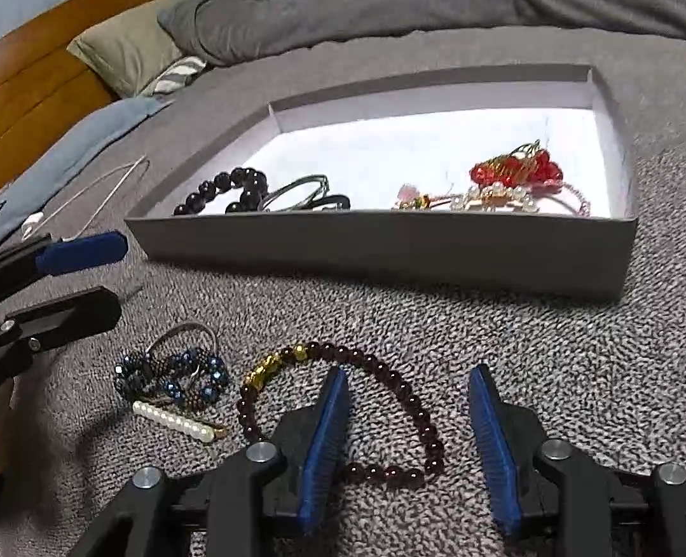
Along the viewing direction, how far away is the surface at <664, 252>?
Close to 11.9 centimetres.
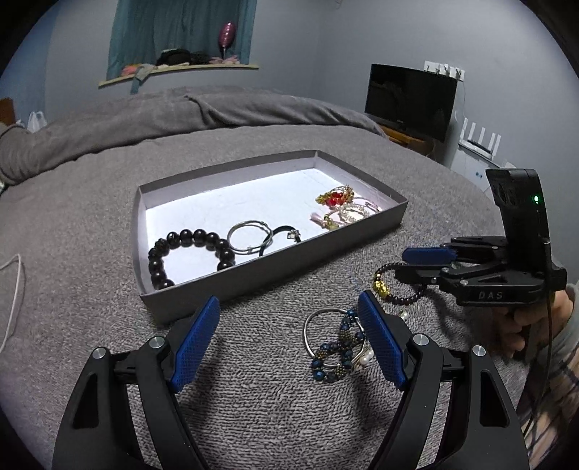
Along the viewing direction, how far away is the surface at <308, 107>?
Close to 73.2 centimetres.
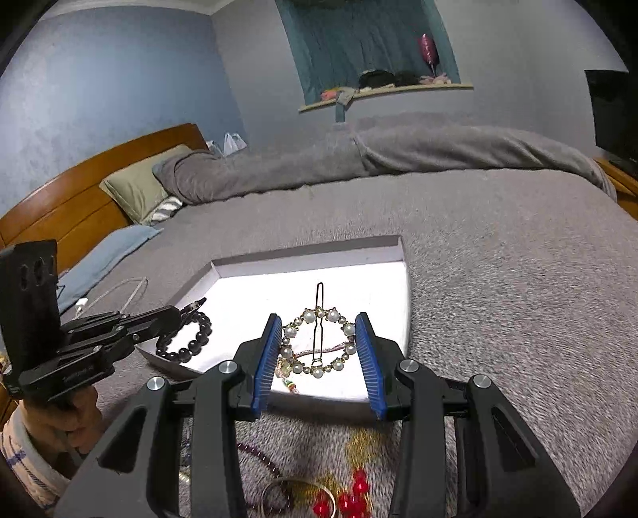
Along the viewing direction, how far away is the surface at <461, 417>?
Close to 6.1 centimetres.
